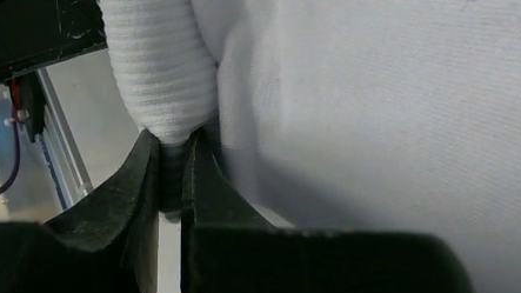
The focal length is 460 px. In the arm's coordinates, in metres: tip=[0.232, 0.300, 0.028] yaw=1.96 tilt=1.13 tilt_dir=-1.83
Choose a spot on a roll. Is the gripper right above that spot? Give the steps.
Roll: pixel (154, 48)
Where the gripper would land: (224, 129)
Error right in the image ≈ 0.007 m, ignoring height (the point only appears left of the landing spot because of the viewpoint)
Error up in the image ≈ 0.032 m
Image right, in the arm's axes = (cos(yaw), sin(yaw)) = (cos(1.96), sin(1.96)) = (-0.379, 0.925)
Image up, in the arm's axes = (-sin(yaw), cos(yaw)) = (-0.925, -0.379)
Move = error right · image right + error up · image up = 0.007 · (-0.379, 0.925) + 0.032 · (-0.925, -0.379) = (-0.032, -0.006) m
Target = tip + move = (0.232, 0.300) + (-0.032, -0.006) = (0.200, 0.294) m
Length of the move = √((-0.032)² + (-0.006)²) = 0.033 m
Lined up (within 0.02 m)? 0.033 ≥ 0.02, so no
